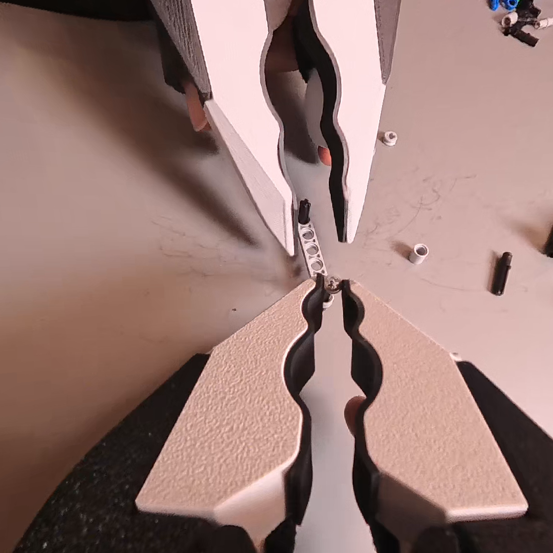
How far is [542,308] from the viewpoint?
18.2 centimetres

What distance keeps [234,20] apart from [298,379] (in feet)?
0.412

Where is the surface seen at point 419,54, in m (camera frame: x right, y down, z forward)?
(0.095, -0.140, 0.262)

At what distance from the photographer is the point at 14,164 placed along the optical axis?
0.708 feet

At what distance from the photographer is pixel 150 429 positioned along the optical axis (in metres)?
0.078

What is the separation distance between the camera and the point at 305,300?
4.65 inches

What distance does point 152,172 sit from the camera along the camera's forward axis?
0.708ft

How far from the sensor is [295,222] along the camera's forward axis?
0.556 feet

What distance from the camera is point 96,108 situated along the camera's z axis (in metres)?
0.233

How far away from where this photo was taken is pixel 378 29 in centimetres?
16.1

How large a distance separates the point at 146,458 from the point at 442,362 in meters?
0.065

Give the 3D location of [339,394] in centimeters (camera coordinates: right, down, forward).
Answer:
(2.8, 5.1, 16.4)

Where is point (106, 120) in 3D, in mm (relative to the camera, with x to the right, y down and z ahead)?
(-82, -77, 230)

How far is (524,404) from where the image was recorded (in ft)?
0.526
